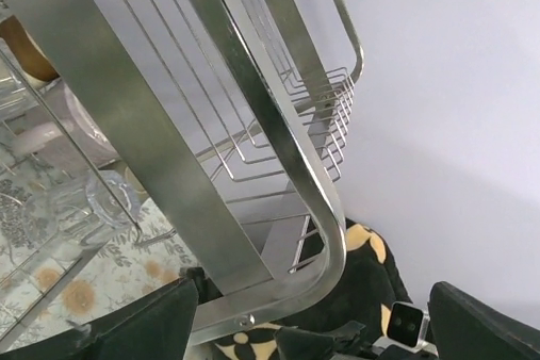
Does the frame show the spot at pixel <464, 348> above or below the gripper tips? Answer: below
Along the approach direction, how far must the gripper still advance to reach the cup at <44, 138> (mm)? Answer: 283
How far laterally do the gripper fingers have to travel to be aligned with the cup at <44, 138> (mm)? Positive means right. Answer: -290
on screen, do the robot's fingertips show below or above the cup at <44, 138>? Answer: below
